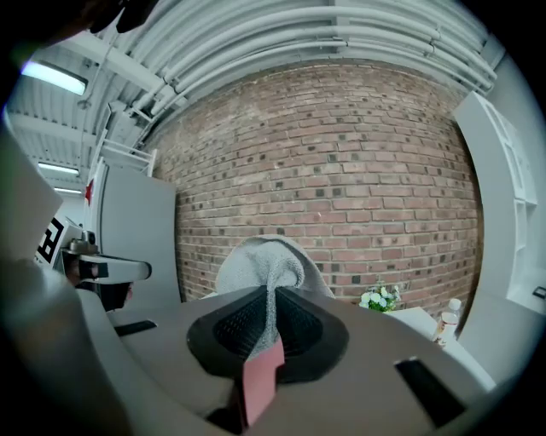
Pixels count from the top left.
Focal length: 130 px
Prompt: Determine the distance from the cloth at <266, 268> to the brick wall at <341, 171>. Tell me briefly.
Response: About 62.5 centimetres apart.

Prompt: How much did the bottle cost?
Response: The photo can't tell that.

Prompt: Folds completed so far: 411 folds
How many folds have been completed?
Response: 411 folds

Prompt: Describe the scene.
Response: A gripper holds a piece of fabric in an indoor room with a brick wall and exposed pipes along the ceiling. There are white flowers and a bottle to the right, and white shelving at the far right. Ceiling lights are on at the left.

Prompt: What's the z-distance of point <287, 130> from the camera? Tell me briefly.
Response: Point <287, 130> sits about 64.1 centimetres away.

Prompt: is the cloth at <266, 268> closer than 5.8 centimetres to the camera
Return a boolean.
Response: False

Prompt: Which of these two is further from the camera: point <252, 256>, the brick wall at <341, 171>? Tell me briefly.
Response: The brick wall at <341, 171>, by depth.

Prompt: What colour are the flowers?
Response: White

